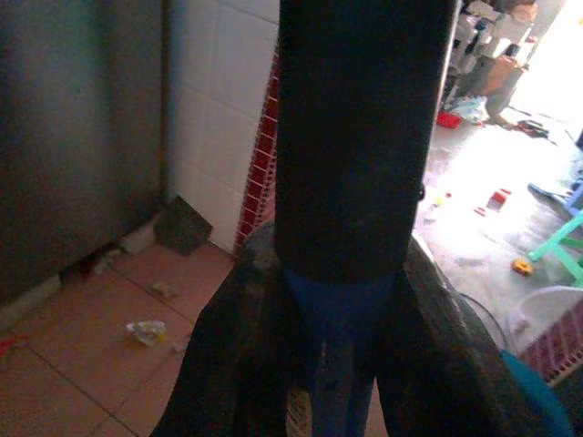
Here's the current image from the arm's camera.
Tell me how far into the scene pixel (257, 87) sits, measured from the camera. Use cm. Roughly is fine. Tell me briefly.
Answer: Roughly 94 cm from the viewpoint.
Tell me how far into the scene pixel (160, 285) sits, measured from the camera. Use cm. Roughly is fine. Tell me briefly.
Answer: 106 cm.
Compute the depth of pixel (245, 178) in camera coordinates. Use cm. Roughly is fine. Tell me briefly.
Answer: Roughly 108 cm.
Depth to pixel (74, 370), please. Use cm. Roughly is fine. Tell me briefly.
Answer: 83 cm.
